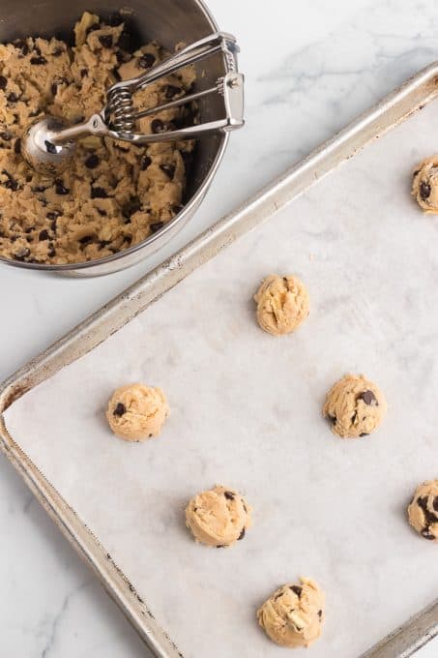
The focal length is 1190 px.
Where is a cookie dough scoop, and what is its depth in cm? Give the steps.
Location: (126, 117)
Edge pixels: (23, 156), (238, 73)
Apparent size = sqrt((238 - 23)^2 + (156 - 73)^2) = 230 px
Real size ≈ 15.4 cm
Depth = focal length * real size / apparent size = 1190 * 15.4 / 230 = 79.7 cm
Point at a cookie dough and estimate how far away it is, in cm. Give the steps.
Location: (293, 614)
Edge pixels: (272, 640), (317, 585)
Apparent size = sqrt((317 - 272)^2 + (640 - 585)^2) = 71 px
Real size ≈ 5.1 cm
Depth = focal length * real size / apparent size = 1190 * 5.1 / 71 = 85.5 cm
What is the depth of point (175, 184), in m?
0.830
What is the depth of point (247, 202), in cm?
87.7
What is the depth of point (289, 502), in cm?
87.9
